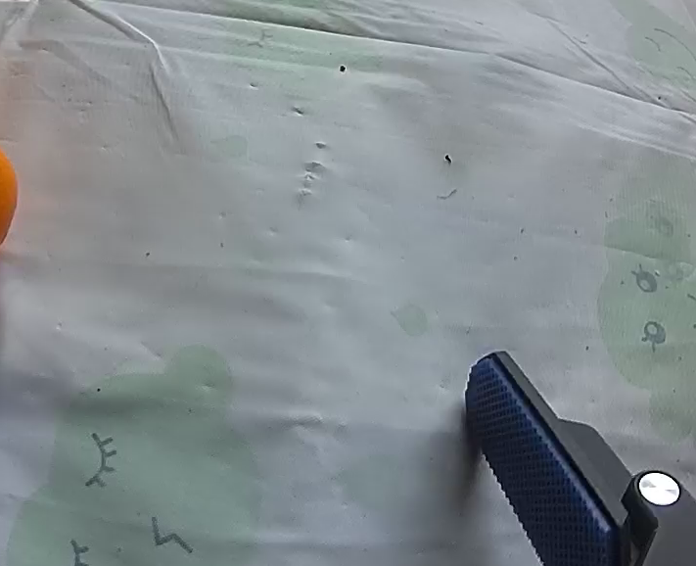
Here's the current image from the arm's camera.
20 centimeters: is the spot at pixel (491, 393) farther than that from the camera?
nope
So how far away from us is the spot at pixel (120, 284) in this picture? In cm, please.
12.1 centimeters
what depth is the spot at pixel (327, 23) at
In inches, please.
6.8 inches
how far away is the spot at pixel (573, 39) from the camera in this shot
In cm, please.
19.1 centimeters
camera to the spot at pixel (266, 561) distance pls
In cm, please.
10.2 centimeters
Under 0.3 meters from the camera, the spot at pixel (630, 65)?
yep
